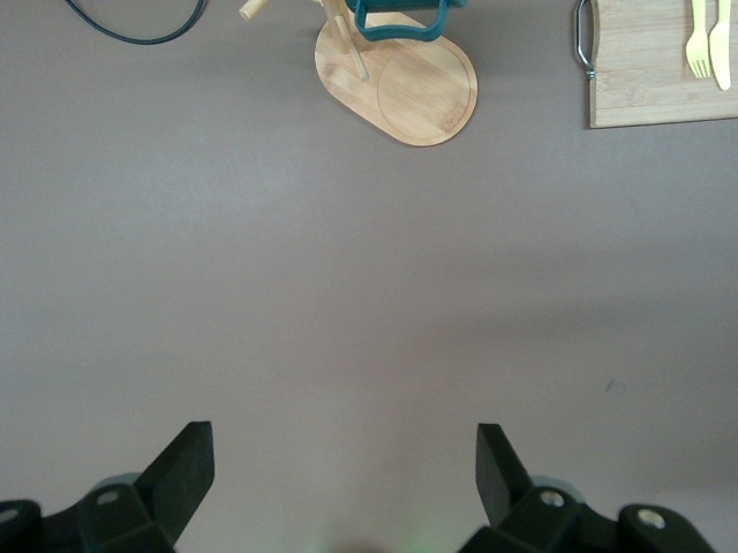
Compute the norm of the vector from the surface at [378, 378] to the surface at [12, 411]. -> Roughly 21.6 in in a straight line.
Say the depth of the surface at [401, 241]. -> Estimated at 24.1 in.
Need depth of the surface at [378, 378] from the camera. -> It's about 25.3 in away.
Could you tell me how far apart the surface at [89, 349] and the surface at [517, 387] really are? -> roughly 24.5 in
